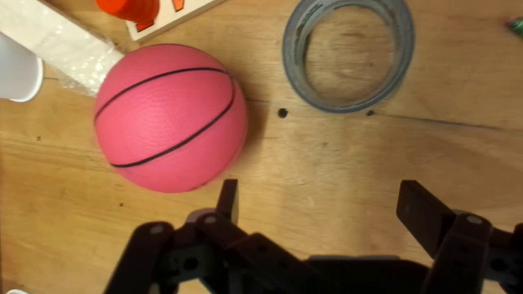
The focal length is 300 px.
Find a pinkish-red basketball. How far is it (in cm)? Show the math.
Pixel: (171, 113)
Opposite edges: (117, 63), (221, 172)
Apparent size = √((221 - 117)² + (172 - 63)²) = 151 px
Physical size ≈ 10.6 cm
Depth = focal length · physical size / apparent size = 300 · 10.6 / 151 = 21.1 cm
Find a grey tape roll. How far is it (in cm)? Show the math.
Pixel: (300, 27)
Opposite edges: (282, 56), (412, 56)
Apparent size = 412 - 282 = 130 px
Physical size ≈ 8.8 cm
Depth = focal length · physical size / apparent size = 300 · 8.8 / 130 = 20.3 cm
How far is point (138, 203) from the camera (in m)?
0.352
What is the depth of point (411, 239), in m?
0.266
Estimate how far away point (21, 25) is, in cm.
32.3
